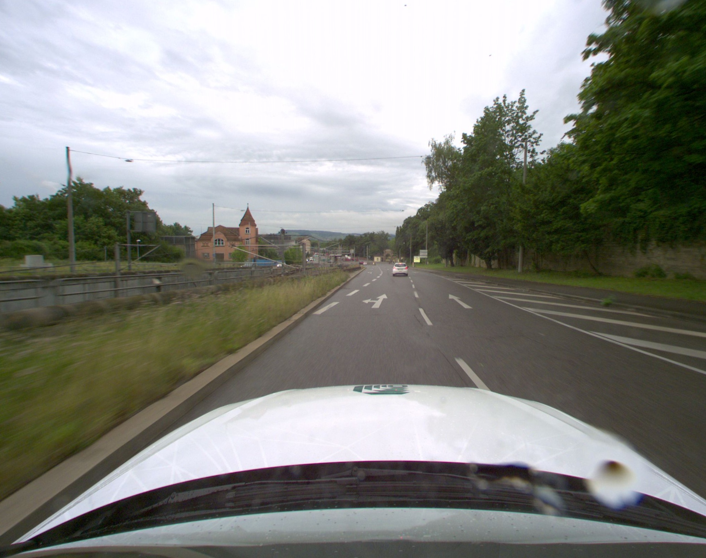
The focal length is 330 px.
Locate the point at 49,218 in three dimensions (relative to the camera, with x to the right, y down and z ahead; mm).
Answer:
(-47563, -9636, 55684)

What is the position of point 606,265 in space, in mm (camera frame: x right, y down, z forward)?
(16707, -845, 20717)

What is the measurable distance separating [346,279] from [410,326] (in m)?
20.1

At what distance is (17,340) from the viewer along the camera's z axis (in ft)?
15.3

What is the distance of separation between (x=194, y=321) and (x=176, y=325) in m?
0.60

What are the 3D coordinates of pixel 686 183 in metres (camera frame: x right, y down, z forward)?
(17.68, -4.97, 16.08)

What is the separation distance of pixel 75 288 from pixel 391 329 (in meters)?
20.5

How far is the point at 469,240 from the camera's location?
3719 centimetres

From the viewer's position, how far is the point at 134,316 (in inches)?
268

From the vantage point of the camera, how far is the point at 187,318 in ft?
22.5

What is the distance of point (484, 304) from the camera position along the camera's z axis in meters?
11.7

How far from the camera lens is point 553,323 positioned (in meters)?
7.92

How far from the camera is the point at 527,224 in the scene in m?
21.3

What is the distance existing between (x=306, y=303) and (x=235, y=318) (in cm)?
451

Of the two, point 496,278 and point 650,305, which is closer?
point 650,305

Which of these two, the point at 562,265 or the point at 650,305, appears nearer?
the point at 650,305

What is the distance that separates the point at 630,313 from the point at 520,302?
3.57 m

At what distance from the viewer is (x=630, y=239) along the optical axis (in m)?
18.2

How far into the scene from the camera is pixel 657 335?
20.8ft

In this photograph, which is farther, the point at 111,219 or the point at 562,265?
the point at 111,219

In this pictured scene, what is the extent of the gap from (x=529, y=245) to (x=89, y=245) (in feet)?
201

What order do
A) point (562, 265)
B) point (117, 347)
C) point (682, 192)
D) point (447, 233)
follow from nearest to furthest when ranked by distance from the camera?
point (117, 347), point (682, 192), point (562, 265), point (447, 233)

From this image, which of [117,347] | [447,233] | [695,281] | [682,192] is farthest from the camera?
[447,233]
